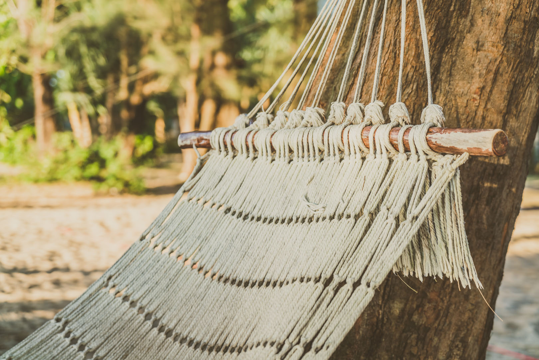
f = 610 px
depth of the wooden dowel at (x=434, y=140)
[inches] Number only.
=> 55.7
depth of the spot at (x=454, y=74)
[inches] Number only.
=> 59.4
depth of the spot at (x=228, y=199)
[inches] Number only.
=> 61.1
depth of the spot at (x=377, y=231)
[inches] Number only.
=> 56.1
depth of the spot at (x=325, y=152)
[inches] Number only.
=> 58.8
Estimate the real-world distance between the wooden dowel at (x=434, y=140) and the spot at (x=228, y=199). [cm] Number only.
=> 52.1
